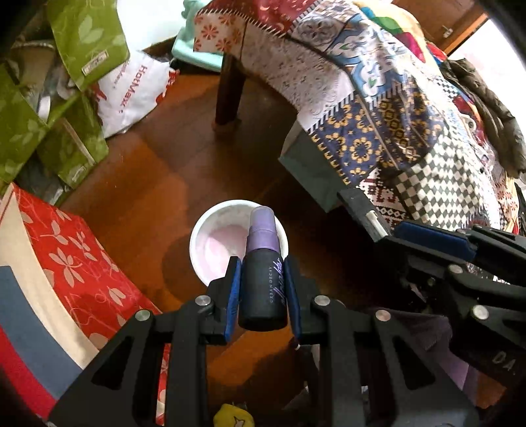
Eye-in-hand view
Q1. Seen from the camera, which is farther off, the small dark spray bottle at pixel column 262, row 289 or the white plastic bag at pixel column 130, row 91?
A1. The white plastic bag.

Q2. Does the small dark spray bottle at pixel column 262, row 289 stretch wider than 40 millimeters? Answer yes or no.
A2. No.

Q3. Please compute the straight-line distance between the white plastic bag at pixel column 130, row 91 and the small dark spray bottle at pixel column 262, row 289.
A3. About 27.0 inches.

